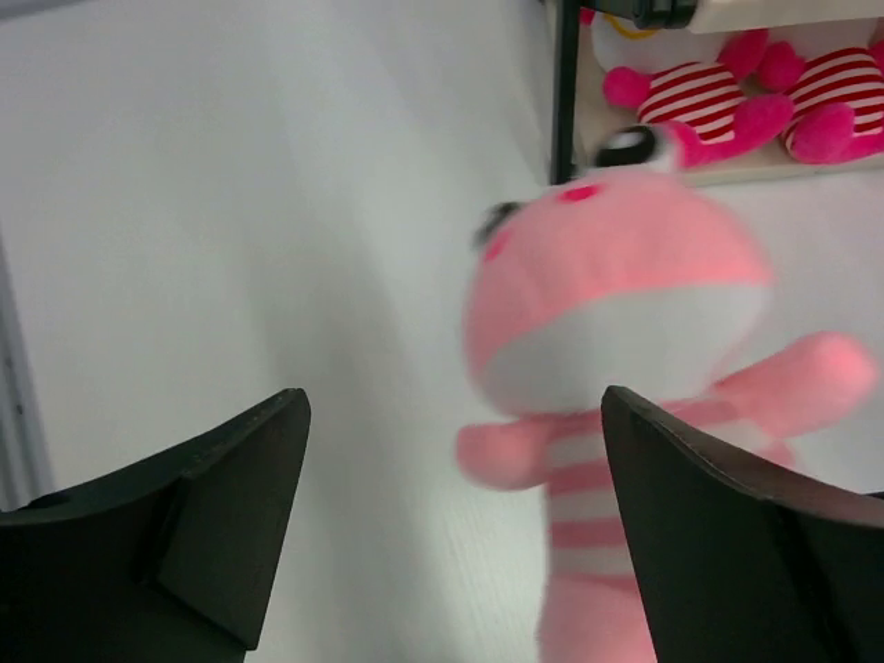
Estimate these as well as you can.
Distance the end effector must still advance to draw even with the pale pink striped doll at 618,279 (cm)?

4 cm

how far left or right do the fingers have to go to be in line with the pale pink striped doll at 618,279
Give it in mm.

51 mm right

